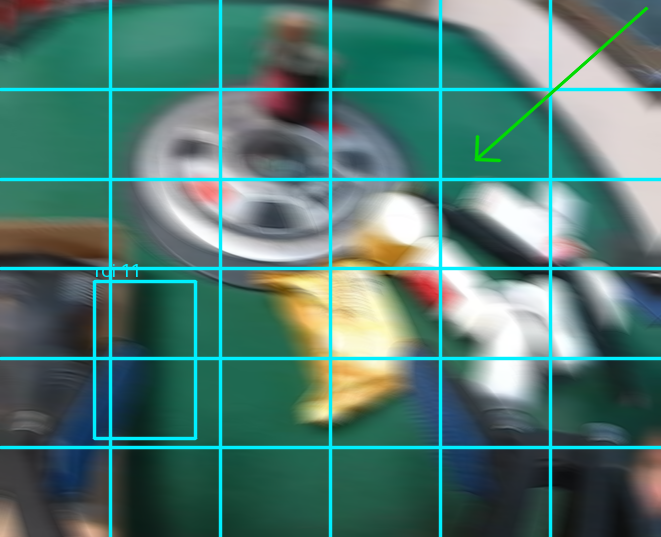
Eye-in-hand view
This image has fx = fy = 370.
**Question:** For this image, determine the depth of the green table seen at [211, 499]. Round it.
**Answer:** 14 centimetres

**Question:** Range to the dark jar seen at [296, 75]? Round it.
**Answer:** 25 centimetres

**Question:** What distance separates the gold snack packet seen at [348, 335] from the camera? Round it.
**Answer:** 17 centimetres

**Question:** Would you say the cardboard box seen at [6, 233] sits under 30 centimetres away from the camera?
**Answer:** yes

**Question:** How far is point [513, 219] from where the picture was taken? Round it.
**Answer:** 24 centimetres

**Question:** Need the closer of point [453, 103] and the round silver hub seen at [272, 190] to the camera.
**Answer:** the round silver hub seen at [272, 190]

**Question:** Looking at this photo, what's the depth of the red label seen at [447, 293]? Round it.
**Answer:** 20 centimetres

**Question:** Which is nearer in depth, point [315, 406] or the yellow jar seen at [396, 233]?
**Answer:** point [315, 406]

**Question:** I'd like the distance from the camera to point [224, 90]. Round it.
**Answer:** 30 centimetres

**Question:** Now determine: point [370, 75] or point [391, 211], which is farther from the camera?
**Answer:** point [370, 75]

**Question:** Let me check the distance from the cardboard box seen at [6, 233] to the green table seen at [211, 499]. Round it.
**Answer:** 17 centimetres

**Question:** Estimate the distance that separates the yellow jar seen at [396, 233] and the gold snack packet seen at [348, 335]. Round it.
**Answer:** 7 centimetres

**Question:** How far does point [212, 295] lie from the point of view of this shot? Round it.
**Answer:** 20 centimetres

